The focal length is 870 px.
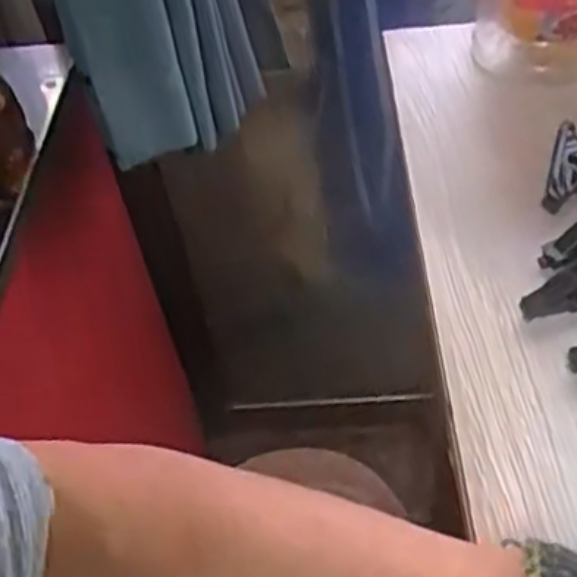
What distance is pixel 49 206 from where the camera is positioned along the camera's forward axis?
106.6cm

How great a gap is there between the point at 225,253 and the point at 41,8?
77.1 centimetres

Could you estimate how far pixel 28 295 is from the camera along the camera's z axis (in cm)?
119.0

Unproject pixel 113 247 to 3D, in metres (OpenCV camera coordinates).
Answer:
(-0.211, -0.051, 1.098)

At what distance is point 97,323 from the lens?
1224 millimetres

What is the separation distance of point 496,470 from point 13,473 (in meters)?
0.211

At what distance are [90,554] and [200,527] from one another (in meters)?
0.041

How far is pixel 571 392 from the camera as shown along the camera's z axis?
0.420 m

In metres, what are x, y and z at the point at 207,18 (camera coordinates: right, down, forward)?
(-0.066, -0.224, 0.728)

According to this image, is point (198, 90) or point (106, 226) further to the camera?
point (106, 226)

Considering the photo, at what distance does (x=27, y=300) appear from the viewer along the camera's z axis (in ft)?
3.900

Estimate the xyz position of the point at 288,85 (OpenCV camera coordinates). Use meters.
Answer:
(0.001, -0.307, 1.317)

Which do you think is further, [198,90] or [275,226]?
[275,226]

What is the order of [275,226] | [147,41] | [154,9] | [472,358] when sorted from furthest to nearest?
[275,226]
[147,41]
[154,9]
[472,358]

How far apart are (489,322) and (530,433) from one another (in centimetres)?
7.5

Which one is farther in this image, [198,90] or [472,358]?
[198,90]

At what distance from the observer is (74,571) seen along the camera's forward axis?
0.339 metres

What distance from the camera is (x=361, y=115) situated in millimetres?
1342

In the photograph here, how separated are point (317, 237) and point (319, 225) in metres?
0.025

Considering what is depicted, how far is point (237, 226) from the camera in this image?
1.546 metres

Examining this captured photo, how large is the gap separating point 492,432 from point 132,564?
0.579 ft

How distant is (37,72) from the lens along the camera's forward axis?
32.18 inches

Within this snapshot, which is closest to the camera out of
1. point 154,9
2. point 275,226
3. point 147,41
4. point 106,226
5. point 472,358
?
point 472,358
